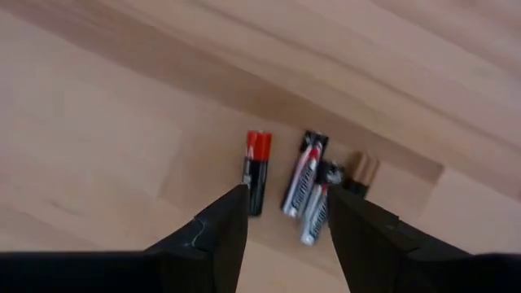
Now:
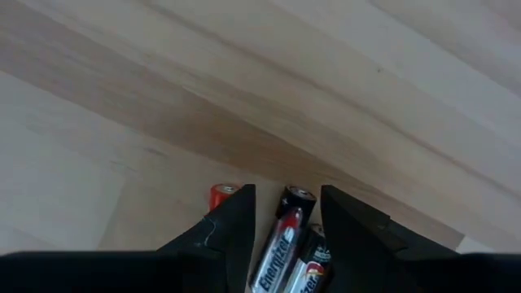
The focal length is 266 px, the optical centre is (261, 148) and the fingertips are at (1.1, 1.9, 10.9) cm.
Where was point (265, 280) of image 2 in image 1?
[296, 201]
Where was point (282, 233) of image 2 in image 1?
[307, 163]
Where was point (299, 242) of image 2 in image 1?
[317, 171]
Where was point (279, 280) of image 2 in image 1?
[305, 201]
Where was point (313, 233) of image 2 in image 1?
[328, 163]
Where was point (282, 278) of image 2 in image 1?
[306, 199]
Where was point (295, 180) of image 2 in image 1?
[311, 126]
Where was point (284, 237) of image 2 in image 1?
[308, 165]
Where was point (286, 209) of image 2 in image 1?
[307, 145]
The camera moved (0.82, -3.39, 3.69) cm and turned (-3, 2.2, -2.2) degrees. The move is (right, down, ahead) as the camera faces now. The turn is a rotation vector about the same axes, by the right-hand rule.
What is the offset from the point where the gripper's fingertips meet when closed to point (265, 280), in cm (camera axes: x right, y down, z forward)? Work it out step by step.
Same point in image 1: (296, 201)
Lens distortion: small
Without the rotation = (296, 201) rotated by (3, -2.2, 2.2) degrees = (284, 188)
Shift in y = 188 - 280 = -92 px
Pixels from centre = 188 - 148 = 40 px
Depth = (focal length * move down - pixels from centre * move ahead) / shift = (266 * (-3.39) - 40 * 3.69) / (-92) = (-901.74 - 147.6) / (-92) = -1049.34 / (-92) = 11.4 cm
Right of the camera = (x - centre x) * depth / focal length = (265 - 261) * 11.4 / 266 = 0.2 cm
Down from the camera = (y - centre y) * depth / focal length = (280 - 148) * 11.4 / 266 = 5.7 cm
Offset = (right, down, depth) - fingertips = (0.2, 5.7, 11.4) - (1.1, 1.9, 10.9) = (-0.9, 3.8, 0.5) cm
Between the fingers? no
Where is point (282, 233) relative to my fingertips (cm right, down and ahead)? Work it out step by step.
Same point in image 1: (307, 163)
Lens distortion: small
Without the rotation = (307, 163) rotated by (3, -2.2, 2.2) degrees = (296, 151)
Shift in y = 151 - 233 = -82 px
Pixels from centre = 151 - 148 = 3 px
Depth = (focal length * move down - pixels from centre * move ahead) / shift = (266 * (-3.39) - 3 * 3.69) / (-82) = (-901.74 - 11.07) / (-82) = -912.81 / (-82) = 11.1 cm
Right of the camera = (x - centre x) * depth / focal length = (282 - 261) * 11.1 / 266 = 0.9 cm
Down from the camera = (y - centre y) * depth / focal length = (233 - 148) * 11.1 / 266 = 3.5 cm
Offset = (right, down, depth) - fingertips = (0.9, 3.5, 11.1) - (1.1, 1.9, 10.9) = (-0.2, 1.6, 0.2) cm
Between the fingers? maybe
